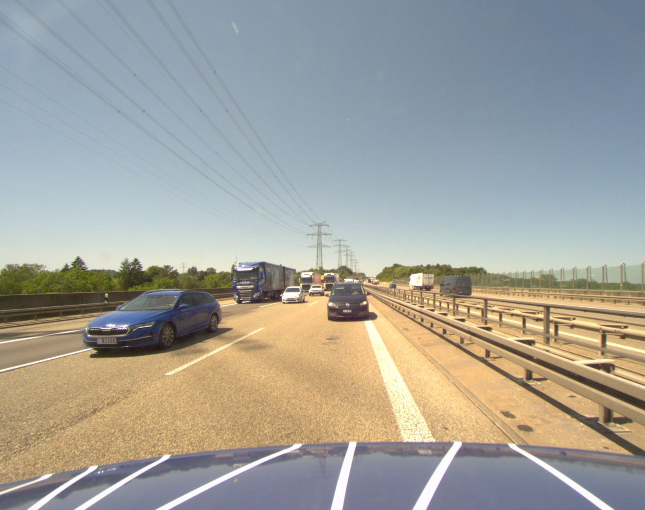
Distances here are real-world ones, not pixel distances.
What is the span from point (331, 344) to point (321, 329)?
283cm

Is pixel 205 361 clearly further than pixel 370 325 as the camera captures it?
No

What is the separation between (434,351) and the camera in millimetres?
6579

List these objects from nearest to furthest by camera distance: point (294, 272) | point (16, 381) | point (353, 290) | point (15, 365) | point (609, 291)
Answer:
1. point (16, 381)
2. point (15, 365)
3. point (353, 290)
4. point (609, 291)
5. point (294, 272)

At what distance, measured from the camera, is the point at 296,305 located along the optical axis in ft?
80.7

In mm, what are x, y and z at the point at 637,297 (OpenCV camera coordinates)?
(26326, 3399, 23209)

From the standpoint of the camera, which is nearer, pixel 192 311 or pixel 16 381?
pixel 16 381

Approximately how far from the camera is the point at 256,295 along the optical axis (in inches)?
1131

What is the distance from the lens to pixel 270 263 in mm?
32707

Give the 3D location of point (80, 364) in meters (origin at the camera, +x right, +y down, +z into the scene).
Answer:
(-5.51, 2.54, 7.51)

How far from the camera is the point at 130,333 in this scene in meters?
7.35

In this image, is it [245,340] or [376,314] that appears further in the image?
[376,314]

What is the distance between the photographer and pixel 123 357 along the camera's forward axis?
7.98m

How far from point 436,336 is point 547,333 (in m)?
3.99

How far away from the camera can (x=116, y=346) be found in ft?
23.8

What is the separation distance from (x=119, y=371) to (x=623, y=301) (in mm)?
35513

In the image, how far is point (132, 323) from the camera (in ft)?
25.4

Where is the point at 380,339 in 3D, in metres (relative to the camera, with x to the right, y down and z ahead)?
(1.71, 2.45, 8.78)

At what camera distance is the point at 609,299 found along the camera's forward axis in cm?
2598

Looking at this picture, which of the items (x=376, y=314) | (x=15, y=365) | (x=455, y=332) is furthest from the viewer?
(x=376, y=314)

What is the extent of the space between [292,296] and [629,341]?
77.8ft

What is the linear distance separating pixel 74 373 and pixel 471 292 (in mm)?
31250

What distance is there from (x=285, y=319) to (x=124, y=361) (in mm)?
8189
